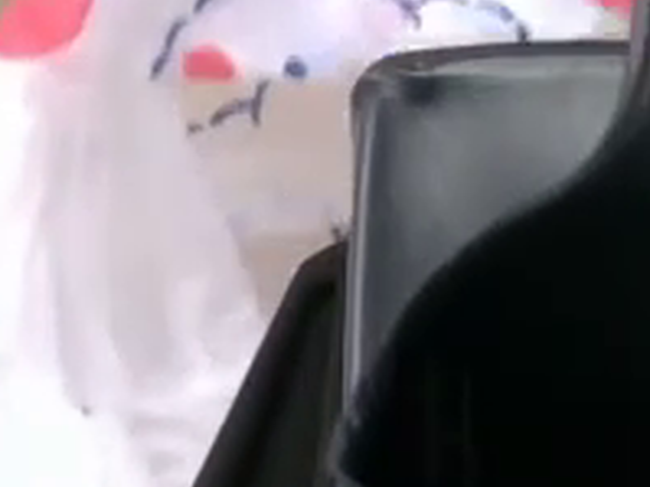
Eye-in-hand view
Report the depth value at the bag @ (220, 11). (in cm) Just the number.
23.8
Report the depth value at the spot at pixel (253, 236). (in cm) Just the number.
27.6
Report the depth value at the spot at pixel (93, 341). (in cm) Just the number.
24.3
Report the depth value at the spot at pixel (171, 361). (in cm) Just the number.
25.9
